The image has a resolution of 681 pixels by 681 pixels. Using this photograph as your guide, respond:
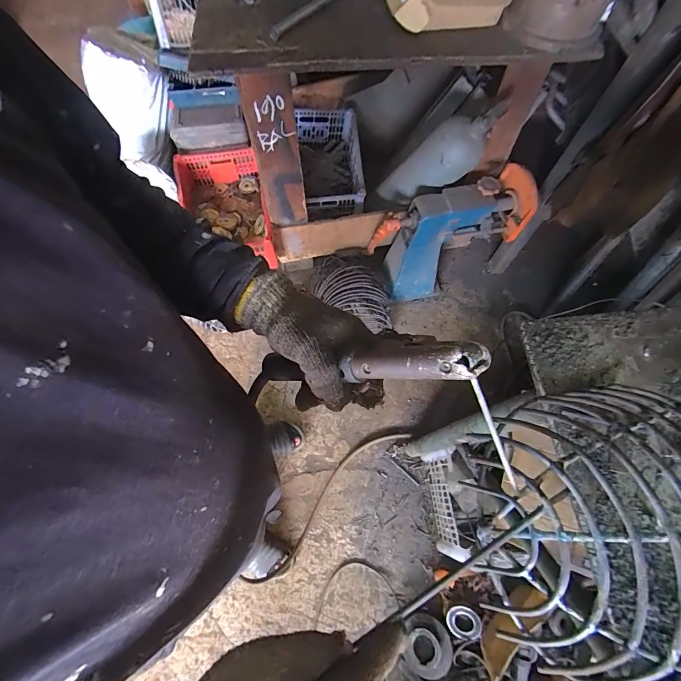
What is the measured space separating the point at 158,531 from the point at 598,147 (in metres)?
1.06

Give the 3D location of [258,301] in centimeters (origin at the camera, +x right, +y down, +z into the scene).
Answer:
(-7.7, -3.7, 33.8)

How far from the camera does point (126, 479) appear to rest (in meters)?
0.19

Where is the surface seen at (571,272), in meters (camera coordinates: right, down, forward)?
(0.859, -0.253, 1.344)

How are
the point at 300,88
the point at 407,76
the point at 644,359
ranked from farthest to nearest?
the point at 300,88, the point at 407,76, the point at 644,359

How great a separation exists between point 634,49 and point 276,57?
769mm

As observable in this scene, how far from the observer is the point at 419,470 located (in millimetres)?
1164

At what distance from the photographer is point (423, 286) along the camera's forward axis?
1354mm

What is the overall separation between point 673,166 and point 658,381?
0.70 metres

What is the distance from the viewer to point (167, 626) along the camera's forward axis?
24.3 centimetres

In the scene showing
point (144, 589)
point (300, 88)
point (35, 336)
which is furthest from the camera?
point (300, 88)

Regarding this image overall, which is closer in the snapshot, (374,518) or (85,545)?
(85,545)

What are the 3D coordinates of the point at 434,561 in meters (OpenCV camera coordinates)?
(0.279, 0.656, 1.071)

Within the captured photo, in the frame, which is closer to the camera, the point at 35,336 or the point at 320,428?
the point at 35,336

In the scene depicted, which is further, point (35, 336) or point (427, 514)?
point (427, 514)

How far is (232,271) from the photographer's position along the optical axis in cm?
33.1

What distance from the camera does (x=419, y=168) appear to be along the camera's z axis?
3.631 feet

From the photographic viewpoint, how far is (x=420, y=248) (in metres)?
1.14

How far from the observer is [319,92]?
1.61 metres

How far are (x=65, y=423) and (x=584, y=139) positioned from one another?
4.146ft

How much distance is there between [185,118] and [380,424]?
4.139 feet

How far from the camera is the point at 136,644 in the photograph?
8.79 inches

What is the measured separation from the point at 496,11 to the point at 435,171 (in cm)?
35.9
